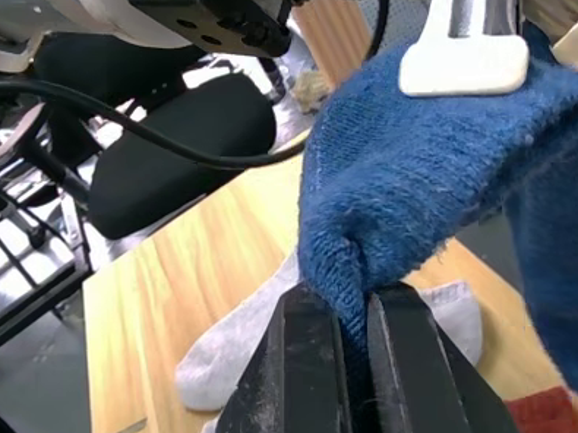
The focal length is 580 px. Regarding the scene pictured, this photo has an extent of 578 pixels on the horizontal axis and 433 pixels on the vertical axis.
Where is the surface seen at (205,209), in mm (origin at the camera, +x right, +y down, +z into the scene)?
(-88, -6, 600)

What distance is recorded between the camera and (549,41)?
0.420 ft

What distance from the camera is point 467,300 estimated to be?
0.323 meters

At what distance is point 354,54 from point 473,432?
16.56 inches

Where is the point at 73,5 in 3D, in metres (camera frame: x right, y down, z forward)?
(-0.067, -0.066, 0.179)

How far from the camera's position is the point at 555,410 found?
0.853 ft

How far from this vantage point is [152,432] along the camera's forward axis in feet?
1.302

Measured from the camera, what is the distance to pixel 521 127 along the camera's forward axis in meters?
0.083

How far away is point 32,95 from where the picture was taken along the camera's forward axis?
249mm

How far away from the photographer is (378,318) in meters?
0.077

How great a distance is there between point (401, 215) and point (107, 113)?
0.659 feet

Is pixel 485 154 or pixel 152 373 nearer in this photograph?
pixel 485 154

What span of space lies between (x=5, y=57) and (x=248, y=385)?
21.6cm

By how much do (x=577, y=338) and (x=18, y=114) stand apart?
0.249m

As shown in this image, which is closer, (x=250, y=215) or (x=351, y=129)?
(x=351, y=129)

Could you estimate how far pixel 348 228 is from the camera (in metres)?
0.084

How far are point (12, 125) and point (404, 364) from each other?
25.3 cm

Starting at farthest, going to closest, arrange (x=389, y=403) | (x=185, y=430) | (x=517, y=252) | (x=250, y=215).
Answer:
1. (x=250, y=215)
2. (x=185, y=430)
3. (x=517, y=252)
4. (x=389, y=403)

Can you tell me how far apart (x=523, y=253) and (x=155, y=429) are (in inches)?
12.38

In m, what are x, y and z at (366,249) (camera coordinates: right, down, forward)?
(0.011, 0.005, 0.084)

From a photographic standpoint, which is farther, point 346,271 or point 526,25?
point 526,25

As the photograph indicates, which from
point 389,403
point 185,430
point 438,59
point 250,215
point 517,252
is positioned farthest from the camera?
point 250,215

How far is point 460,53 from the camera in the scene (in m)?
0.098
